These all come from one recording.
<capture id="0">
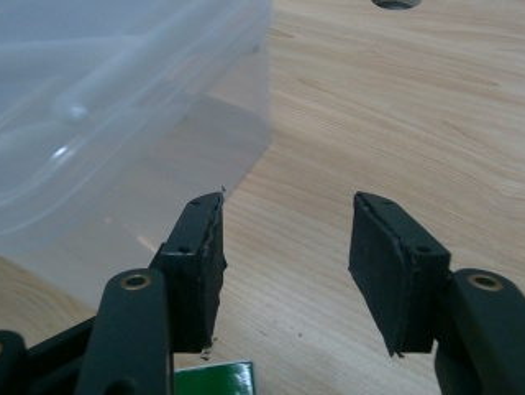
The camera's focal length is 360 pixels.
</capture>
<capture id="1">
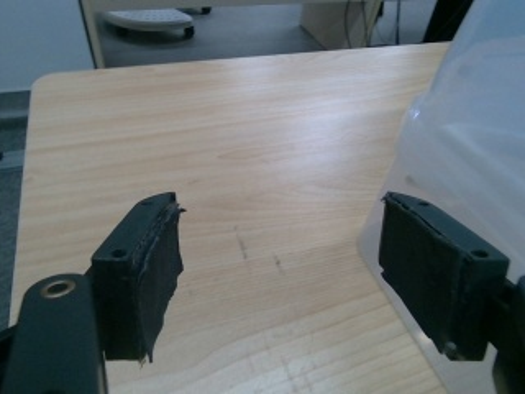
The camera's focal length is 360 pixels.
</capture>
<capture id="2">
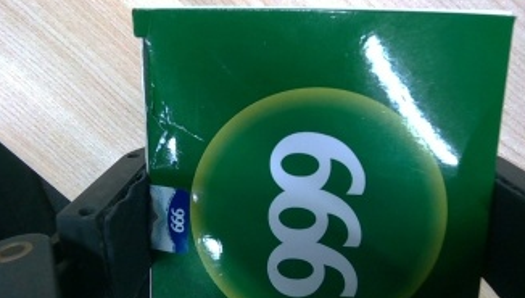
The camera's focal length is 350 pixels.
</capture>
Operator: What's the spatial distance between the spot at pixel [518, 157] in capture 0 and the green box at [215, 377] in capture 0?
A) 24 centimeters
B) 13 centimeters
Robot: A
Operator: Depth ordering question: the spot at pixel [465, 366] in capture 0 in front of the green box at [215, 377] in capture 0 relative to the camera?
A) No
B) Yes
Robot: B
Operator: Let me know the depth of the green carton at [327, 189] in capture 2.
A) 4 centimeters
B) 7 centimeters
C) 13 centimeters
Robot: B
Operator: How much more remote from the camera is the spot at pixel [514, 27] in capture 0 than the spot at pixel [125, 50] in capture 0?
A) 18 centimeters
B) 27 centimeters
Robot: A
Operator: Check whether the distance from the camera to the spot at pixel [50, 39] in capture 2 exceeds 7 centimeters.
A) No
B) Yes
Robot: B
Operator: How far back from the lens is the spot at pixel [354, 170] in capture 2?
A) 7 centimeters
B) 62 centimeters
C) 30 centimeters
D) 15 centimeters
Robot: A
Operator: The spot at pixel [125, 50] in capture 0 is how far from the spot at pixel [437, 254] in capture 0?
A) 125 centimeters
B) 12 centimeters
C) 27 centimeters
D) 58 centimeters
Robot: B
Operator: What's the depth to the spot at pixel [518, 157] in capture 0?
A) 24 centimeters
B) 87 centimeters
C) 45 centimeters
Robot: A
